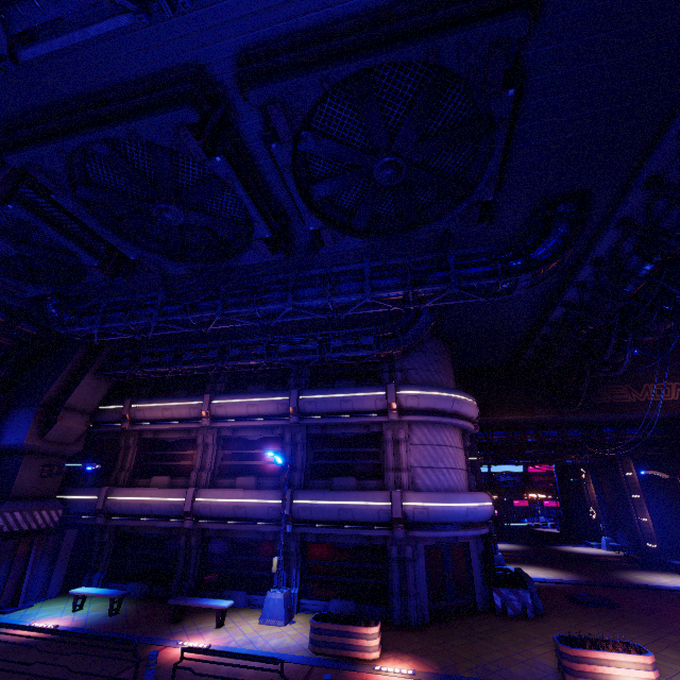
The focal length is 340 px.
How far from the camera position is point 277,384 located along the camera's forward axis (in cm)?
1895

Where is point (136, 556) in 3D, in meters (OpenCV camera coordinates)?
(-10.18, 10.82, 17.02)

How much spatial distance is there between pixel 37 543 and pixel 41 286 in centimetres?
1170

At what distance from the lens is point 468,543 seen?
51.4 feet

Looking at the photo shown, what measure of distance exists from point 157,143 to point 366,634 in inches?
569

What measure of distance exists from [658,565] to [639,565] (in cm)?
120

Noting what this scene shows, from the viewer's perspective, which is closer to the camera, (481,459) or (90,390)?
(90,390)

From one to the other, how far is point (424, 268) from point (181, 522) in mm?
15958

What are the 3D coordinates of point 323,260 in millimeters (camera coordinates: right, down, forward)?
(-628, -3019, 12969)

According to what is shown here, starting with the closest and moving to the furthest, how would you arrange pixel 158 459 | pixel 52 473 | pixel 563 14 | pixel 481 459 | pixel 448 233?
pixel 563 14 < pixel 448 233 < pixel 52 473 < pixel 158 459 < pixel 481 459

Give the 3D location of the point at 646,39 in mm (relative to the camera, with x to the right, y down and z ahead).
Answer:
(5913, -5790, 6559)

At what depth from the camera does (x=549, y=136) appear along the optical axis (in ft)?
27.4

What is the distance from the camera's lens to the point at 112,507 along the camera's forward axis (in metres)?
17.0

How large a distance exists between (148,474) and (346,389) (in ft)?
39.7

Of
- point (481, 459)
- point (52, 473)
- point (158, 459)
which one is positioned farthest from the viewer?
point (481, 459)

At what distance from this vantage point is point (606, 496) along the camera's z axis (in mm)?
33344

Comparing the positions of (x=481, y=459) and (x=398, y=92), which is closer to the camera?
(x=398, y=92)

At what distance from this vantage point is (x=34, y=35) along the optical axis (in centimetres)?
434

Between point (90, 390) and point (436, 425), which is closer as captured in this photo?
point (436, 425)

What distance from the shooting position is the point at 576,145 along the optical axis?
8547 mm

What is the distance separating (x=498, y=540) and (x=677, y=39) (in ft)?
140

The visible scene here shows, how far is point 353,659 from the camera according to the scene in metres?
10.3

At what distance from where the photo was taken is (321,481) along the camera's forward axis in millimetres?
16078
